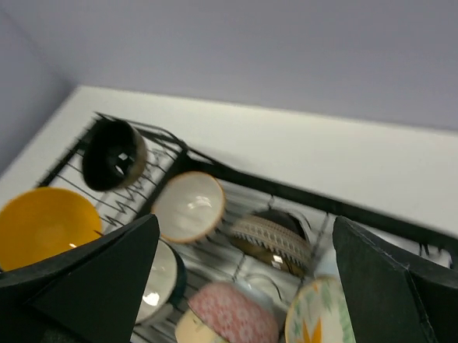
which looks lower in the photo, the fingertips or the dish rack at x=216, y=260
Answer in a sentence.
In the photo, the dish rack at x=216, y=260 appears lower than the fingertips.

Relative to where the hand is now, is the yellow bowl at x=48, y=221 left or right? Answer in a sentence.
Relative to the gripper, the yellow bowl at x=48, y=221 is on the left.

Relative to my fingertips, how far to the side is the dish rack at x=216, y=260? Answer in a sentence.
Taken left-right from the claw, the dish rack at x=216, y=260 is located 5.4 cm left.

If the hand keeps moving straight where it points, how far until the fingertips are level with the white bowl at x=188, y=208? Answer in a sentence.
The approach depth from the fingertips to the white bowl at x=188, y=208 is about 18.7 cm.

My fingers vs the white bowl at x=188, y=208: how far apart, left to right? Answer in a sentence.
The TCP must translate sideways to align with the white bowl at x=188, y=208, by 9.5 cm left.

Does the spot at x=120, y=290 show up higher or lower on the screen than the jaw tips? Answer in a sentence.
In the image, the spot at x=120, y=290 appears lower than the jaw tips.

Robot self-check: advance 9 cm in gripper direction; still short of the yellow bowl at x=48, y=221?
Yep.

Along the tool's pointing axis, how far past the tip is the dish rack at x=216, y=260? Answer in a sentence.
The approach depth from the fingertips to the dish rack at x=216, y=260 is about 12.7 cm.

